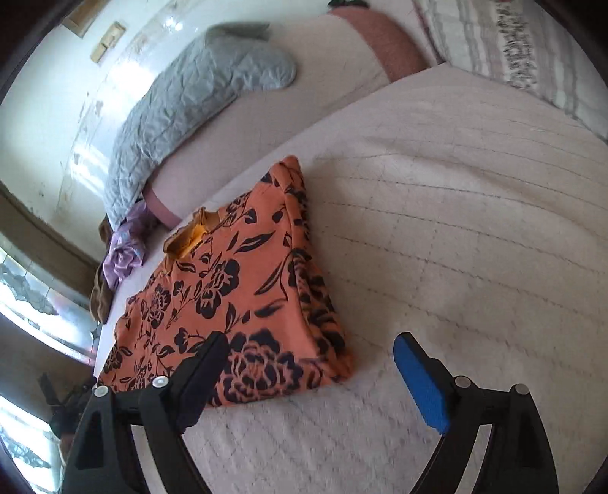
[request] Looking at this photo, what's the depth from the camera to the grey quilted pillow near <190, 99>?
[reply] 32.1cm
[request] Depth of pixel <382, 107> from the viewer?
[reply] 31.0cm
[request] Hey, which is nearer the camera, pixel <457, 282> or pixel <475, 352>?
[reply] pixel <475, 352>
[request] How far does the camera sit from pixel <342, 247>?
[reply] 21.3cm
